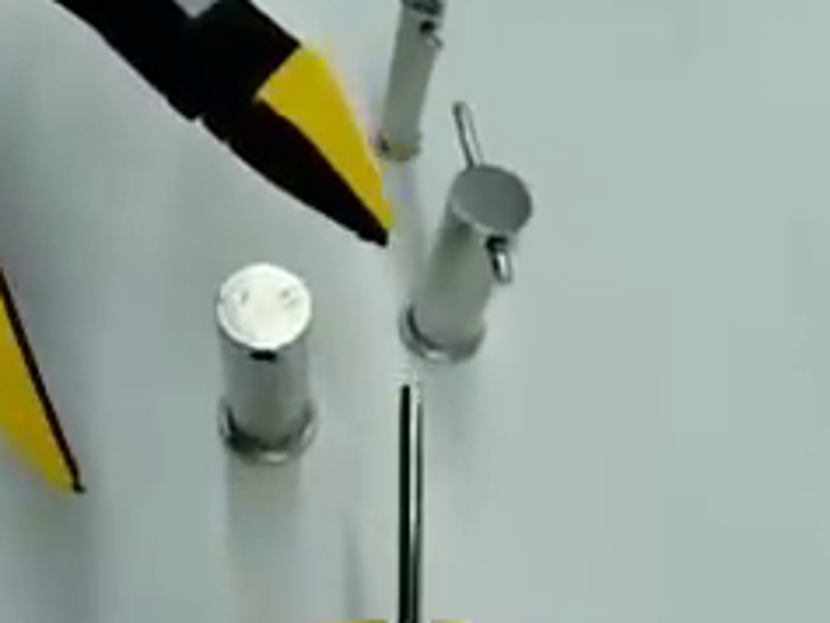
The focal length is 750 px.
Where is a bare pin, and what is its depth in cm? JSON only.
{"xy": [267, 351], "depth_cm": 14.1}
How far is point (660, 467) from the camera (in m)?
0.21
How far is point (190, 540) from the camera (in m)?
0.18
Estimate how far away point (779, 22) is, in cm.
34.0
